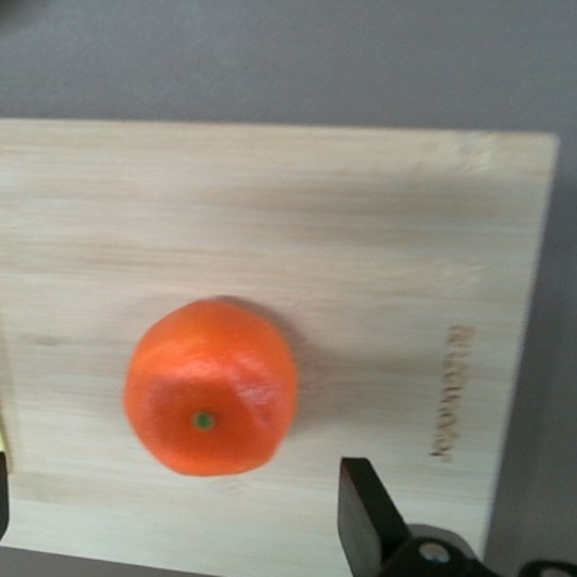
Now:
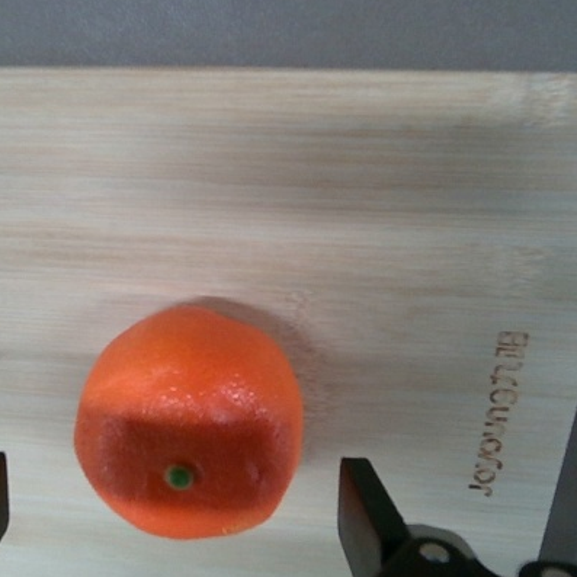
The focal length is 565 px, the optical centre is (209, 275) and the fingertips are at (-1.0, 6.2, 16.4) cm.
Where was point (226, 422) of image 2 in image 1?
[240, 381]
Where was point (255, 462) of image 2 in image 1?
[261, 412]
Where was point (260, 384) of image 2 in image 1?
[265, 358]
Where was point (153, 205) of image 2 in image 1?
[185, 224]
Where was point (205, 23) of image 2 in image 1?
[227, 90]
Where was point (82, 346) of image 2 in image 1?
[125, 334]
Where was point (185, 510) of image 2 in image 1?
[207, 447]
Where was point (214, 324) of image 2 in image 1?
[230, 313]
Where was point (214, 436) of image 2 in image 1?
[230, 391]
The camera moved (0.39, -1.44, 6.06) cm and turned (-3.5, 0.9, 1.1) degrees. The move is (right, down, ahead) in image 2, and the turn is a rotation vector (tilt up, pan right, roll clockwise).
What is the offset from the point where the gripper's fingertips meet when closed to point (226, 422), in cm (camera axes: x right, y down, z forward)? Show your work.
Same point in image 1: (240, 381)
Lens distortion: small
Without the rotation = (240, 381) rotated by (3.5, -0.9, -1.1) degrees = (233, 345)
Parallax in y = 345 − 422 = -77 px
Pixels from centre = 345 − 275 = 70 px
Depth = (focal length × move down − pixels from centre × move ahead) ÷ parallax = (565 × (-1.44) − 70 × 6.06) ÷ (-77) = (-813.6 − 424.2) ÷ (-77) = -1237.8 ÷ (-77) = 16.1 cm
Right of the camera = (x − centre x) × depth ÷ focal length = (226 − 209) × 16.1 ÷ 565 = 0.5 cm
Down from the camera = (y − centre y) × depth ÷ focal length = (422 − 275) × 16.1 ÷ 565 = 4.2 cm
From the fingertips = (right, down, depth) − fingertips = (0.5, 4.2, 16.1) − (-1.0, 6.2, 16.4) = (1.5, -2.0, -0.3) cm
Between the fingers? no
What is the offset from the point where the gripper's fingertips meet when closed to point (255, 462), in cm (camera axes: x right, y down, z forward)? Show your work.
Same point in image 1: (261, 412)
Lens distortion: small
Without the rotation = (261, 412) rotated by (3.5, -0.9, -1.1) degrees = (254, 375)
Parallax in y = 375 − 462 = -87 px
Pixels from centre = 375 − 275 = 100 px
Depth = (focal length × move down − pixels from centre × move ahead) ÷ parallax = (565 × (-1.44) − 100 × 6.06) ÷ (-87) = (-813.6 − 606) ÷ (-87) = -1419.6 ÷ (-87) = 16.3 cm
Right of the camera = (x − centre x) × depth ÷ focal length = (255 − 209) × 16.3 ÷ 565 = 1.3 cm
Down from the camera = (y − centre y) × depth ÷ focal length = (462 − 275) × 16.3 ÷ 565 = 5.4 cm
From the fingertips = (right, down, depth) − fingertips = (1.3, 5.4, 16.3) − (-1.0, 6.2, 16.4) = (2.3, -0.8, -0.1) cm
Between the fingers? maybe
